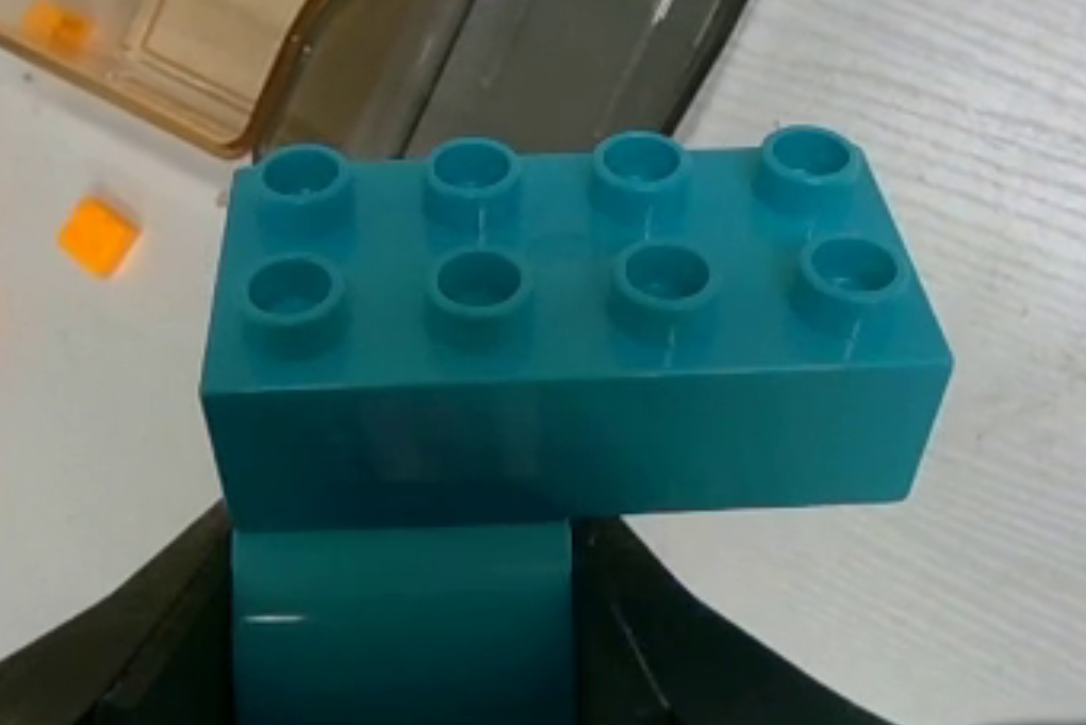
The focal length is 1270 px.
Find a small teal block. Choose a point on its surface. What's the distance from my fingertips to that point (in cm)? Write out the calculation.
Where the fingertips would meet: pixel (418, 514), depth ≈ 14.9 cm
Small teal block: pixel (474, 333), depth ≈ 11.1 cm
Forward = object depth - fingertip depth = 11.1 - 14.9 = -3.8 cm
Right of the fingertips ≈ 0.6 cm
Down from the fingertips ≈ -2.1 cm
Total distance = √(forward² + right² + down²) = √((-3.8)² + 0.6² + (-2.1)²) = 4.4 cm
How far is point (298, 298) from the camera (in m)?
0.118
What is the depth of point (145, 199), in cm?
34.9
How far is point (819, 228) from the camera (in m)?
0.125
